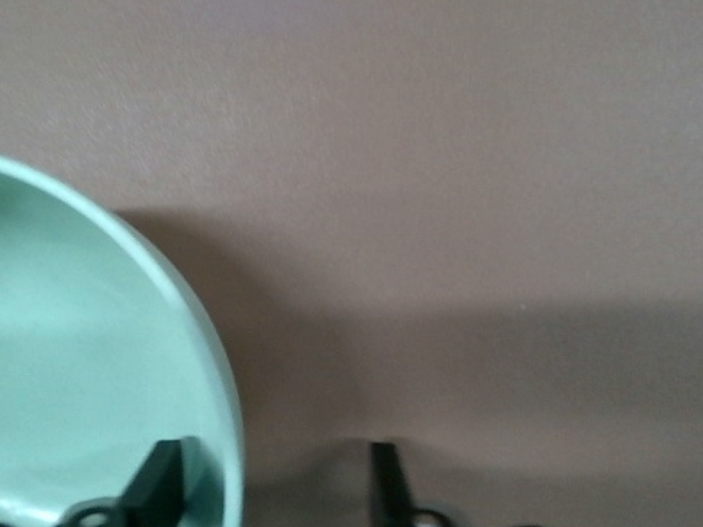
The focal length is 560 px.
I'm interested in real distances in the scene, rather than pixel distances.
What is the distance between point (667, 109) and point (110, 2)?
15.8cm

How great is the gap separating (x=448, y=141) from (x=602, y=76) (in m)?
0.044

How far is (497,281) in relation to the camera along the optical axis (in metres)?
0.157

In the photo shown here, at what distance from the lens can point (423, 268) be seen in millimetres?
158

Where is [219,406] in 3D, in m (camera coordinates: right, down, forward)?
(-0.029, 0.031, 0.120)

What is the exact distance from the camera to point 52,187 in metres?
0.109

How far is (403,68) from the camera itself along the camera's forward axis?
0.156 m

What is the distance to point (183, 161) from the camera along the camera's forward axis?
0.160 meters

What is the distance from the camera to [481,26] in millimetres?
155

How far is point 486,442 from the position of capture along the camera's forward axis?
6.25 inches

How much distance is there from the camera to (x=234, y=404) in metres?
0.131

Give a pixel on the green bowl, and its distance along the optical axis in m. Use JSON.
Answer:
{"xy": [9, 352], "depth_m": 0.156}

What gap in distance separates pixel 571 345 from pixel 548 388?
0.044ft

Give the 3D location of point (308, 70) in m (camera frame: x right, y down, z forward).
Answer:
(-0.012, -0.054, 0.157)

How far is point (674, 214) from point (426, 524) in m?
0.105
